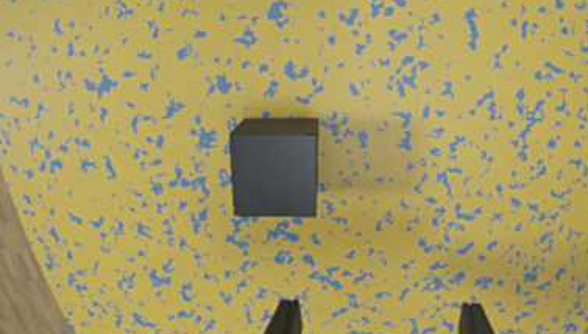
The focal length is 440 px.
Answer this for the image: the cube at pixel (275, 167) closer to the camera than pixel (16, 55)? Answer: yep
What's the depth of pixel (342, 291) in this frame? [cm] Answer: 20.7 centimetres
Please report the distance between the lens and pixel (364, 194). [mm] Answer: 192 millimetres
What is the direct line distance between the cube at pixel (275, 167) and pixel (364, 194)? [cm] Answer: 5.2 centimetres
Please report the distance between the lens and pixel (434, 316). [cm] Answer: 20.9 centimetres
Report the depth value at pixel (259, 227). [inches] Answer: 7.9 inches
